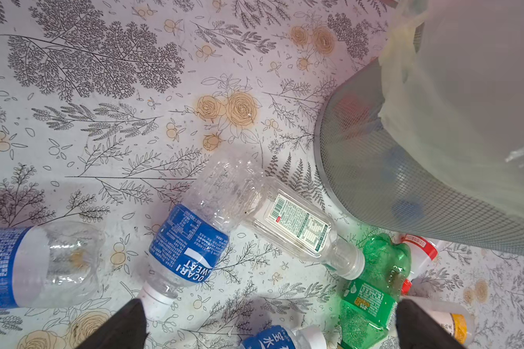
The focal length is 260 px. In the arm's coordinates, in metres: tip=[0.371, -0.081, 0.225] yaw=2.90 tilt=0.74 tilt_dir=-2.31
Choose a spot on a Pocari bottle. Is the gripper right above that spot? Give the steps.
Pocari bottle: pixel (189, 242)
Spot straight below the gripper: (202, 255)
Error right in the picture ≈ -0.012 m
Error up in the picture ≈ 0.010 m
Picture right, in the arm's axes = (cos(yaw), sin(yaw)) = (cos(2.90), sin(2.90)) = (-0.971, 0.239)
Picture up, in the arm's axes = (-sin(yaw), cos(yaw)) = (-0.239, -0.971)
Move = error right × picture right + error up × picture up = -0.012 × (-0.971, 0.239) + 0.010 × (-0.239, -0.971) = (0.009, -0.013) m
Target = tip + move = (0.371, -0.081) + (0.009, -0.013) = (0.380, -0.094) m
Length of the move = √(0.009² + (-0.013)²) = 0.016 m
Lined up (within 0.02 m)? 0.016 < 0.02, so yes
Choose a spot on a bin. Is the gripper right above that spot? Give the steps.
Bin: pixel (375, 169)
Spot straight below the gripper: (202, 255)
Error right in the picture ≈ 0.167 m
Error up in the picture ≈ 0.073 m
Picture right, in the arm's axes = (cos(yaw), sin(yaw)) = (cos(2.90), sin(2.90)) = (-0.971, 0.239)
Picture up, in the arm's axes = (-sin(yaw), cos(yaw)) = (-0.239, -0.971)
Move = error right × picture right + error up × picture up = 0.167 × (-0.971, 0.239) + 0.073 × (-0.239, -0.971) = (-0.180, -0.031) m
Target = tip + move = (0.371, -0.081) + (-0.180, -0.031) = (0.191, -0.112) m
Length of the move = √((-0.180)² + (-0.031)²) = 0.183 m
Lined up (within 0.02 m)? 0.183 ≥ 0.02, so no
